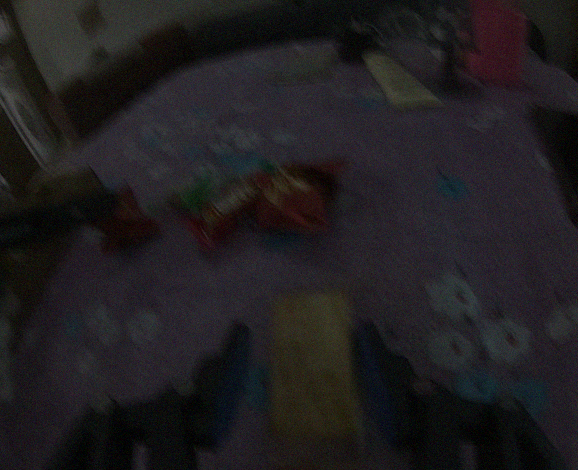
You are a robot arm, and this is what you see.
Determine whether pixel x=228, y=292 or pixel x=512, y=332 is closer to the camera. pixel x=512, y=332
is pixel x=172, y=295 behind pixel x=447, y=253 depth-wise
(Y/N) Y
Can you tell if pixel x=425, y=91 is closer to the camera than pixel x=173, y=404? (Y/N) N
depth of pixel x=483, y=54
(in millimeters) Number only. 234
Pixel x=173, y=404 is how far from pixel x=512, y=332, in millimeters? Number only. 139
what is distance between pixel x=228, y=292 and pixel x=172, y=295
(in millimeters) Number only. 40
